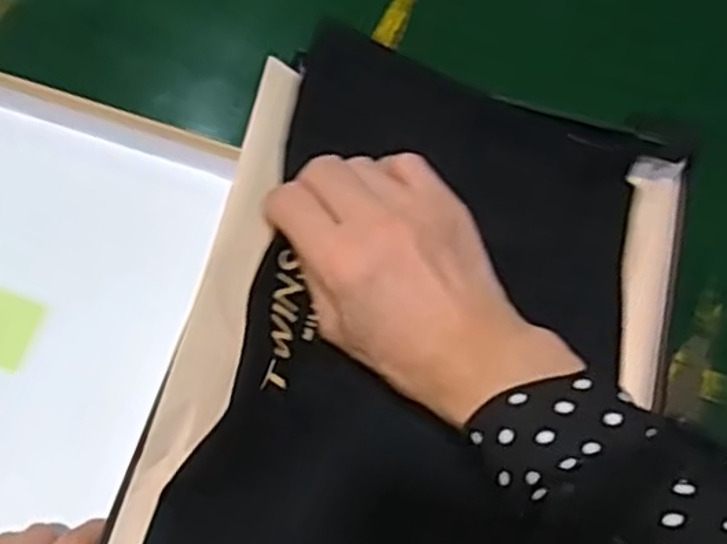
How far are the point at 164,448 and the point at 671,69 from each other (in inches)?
26.38

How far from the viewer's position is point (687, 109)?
86.9cm

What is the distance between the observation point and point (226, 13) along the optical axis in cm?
76.1

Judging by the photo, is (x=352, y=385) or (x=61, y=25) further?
(x=61, y=25)

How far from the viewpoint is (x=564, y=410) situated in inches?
13.31

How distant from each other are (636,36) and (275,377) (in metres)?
0.619

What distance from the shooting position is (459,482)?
17.50 inches

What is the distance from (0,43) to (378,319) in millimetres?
476

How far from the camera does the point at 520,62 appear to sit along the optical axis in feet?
2.928

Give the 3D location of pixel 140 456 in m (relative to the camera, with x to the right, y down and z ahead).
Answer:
(-0.106, 0.088, 0.396)

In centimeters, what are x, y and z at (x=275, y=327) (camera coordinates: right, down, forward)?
(-4.4, 2.8, 42.5)

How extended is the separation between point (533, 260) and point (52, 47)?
0.434 meters

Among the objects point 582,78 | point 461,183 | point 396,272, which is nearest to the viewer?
point 396,272

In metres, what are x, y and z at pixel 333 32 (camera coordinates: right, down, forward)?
(-0.017, -0.128, 0.471)

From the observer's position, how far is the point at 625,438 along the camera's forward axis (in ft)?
1.072

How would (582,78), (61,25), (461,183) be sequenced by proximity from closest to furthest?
1. (461,183)
2. (61,25)
3. (582,78)

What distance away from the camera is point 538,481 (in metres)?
0.329

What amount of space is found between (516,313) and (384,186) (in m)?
0.081

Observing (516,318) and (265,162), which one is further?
(265,162)

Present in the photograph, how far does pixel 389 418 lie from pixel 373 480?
0.034 meters

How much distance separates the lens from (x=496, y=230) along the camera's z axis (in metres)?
0.497

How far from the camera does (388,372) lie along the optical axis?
0.379m
